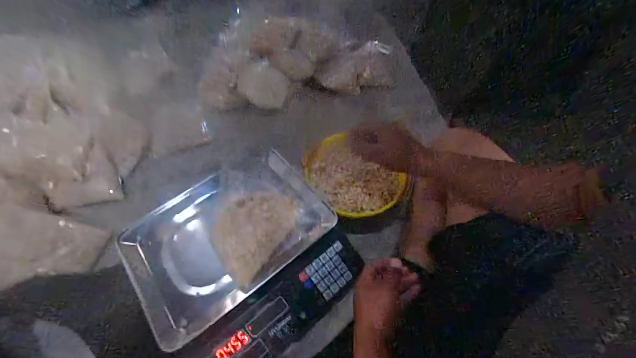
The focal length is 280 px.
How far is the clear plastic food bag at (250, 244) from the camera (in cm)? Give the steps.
Opposite edges: (291, 197), (229, 275)
Physical span: about 17.0 cm
Apparent span = sqrt((291 - 229)^2 + (275 - 197)^2) = 100 px
Depth = focal length * physical span / apparent span = 280 * 17.0 / 100 = 47.6 cm
